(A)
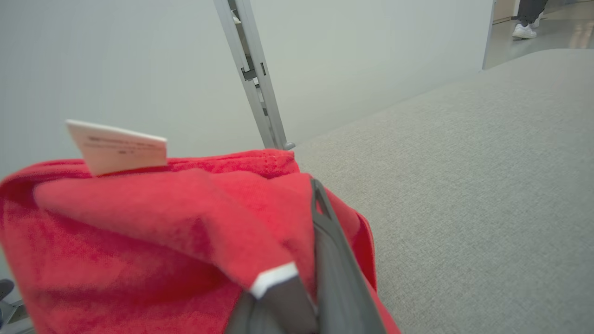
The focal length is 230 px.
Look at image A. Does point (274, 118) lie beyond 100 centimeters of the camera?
No
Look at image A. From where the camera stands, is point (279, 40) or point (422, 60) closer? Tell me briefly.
point (279, 40)
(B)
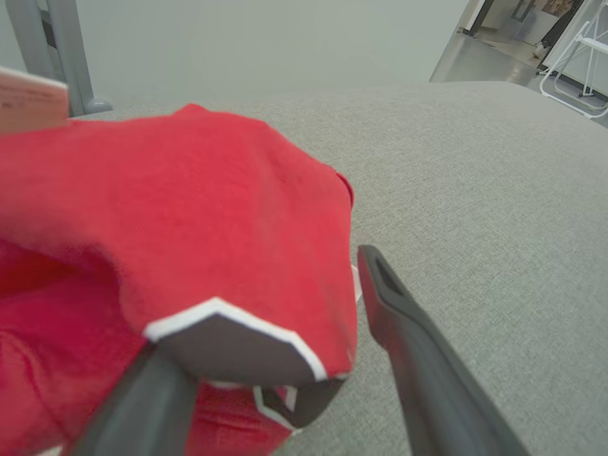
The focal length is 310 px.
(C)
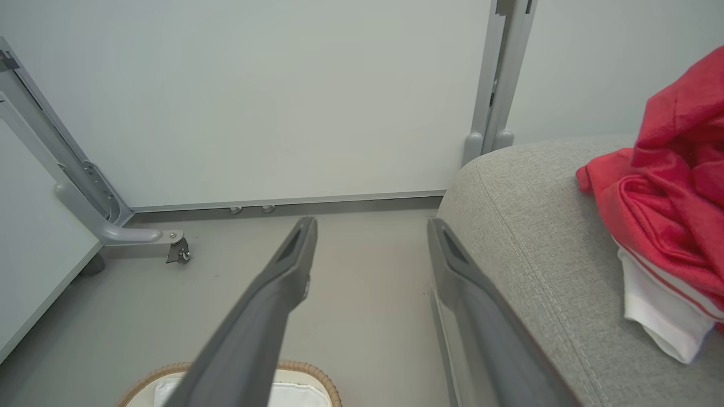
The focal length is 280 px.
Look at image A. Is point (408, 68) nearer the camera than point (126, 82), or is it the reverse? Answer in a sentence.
It looks like point (126, 82) is nearer.
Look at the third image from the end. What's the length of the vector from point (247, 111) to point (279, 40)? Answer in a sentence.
It comes to 19.9 centimeters.
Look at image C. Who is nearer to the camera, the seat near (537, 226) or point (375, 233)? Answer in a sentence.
I'd say the seat near (537, 226).
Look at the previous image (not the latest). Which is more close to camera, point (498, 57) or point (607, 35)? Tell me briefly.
Point (607, 35), it seems.
